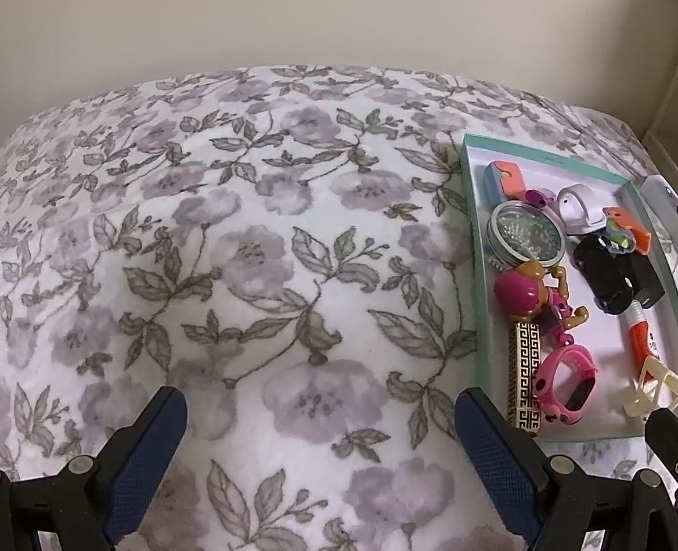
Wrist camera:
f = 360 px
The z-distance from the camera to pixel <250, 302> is 26.5 cm.
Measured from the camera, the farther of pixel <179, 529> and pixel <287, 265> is pixel <287, 265>.
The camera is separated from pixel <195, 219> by 31.4 cm.
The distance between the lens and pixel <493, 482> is 8.2 cm.
